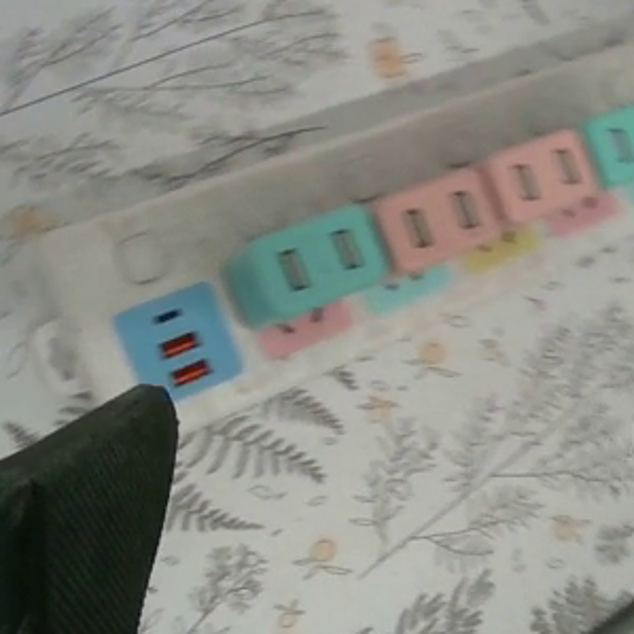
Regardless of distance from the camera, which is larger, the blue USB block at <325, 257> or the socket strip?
socket strip
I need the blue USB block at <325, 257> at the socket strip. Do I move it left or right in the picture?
left
